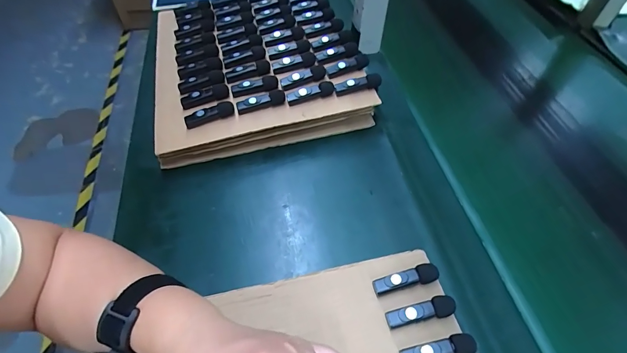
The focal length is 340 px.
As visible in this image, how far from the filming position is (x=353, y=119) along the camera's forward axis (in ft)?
1.552

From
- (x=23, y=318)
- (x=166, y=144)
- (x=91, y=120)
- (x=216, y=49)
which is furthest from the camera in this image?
(x=91, y=120)

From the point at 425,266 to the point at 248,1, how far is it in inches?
20.48

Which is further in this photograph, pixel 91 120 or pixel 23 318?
pixel 91 120

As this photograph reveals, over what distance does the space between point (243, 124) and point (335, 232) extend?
0.183 metres

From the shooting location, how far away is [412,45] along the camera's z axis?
60.8 cm

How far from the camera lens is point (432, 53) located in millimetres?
652

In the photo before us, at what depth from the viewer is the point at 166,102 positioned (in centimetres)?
47.4

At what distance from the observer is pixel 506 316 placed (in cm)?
33.5

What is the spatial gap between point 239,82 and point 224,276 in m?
0.263

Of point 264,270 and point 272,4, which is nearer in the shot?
point 264,270

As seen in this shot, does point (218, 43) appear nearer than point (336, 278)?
No

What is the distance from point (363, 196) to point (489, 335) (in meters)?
0.189

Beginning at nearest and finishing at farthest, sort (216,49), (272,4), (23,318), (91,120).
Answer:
(23,318) → (216,49) → (272,4) → (91,120)

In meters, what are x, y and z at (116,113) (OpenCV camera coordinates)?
(-0.892, -0.287, 1.531)

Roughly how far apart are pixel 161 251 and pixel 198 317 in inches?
6.33

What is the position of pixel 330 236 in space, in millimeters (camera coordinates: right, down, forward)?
(20, 69, 385)

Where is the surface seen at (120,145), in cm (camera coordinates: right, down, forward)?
(-80.3, -13.1, 141.1)

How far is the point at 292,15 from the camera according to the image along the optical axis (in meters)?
0.555

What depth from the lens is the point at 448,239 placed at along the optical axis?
1.242ft

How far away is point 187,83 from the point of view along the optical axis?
0.476 meters

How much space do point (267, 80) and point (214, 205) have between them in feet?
0.618

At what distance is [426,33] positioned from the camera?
2.040ft
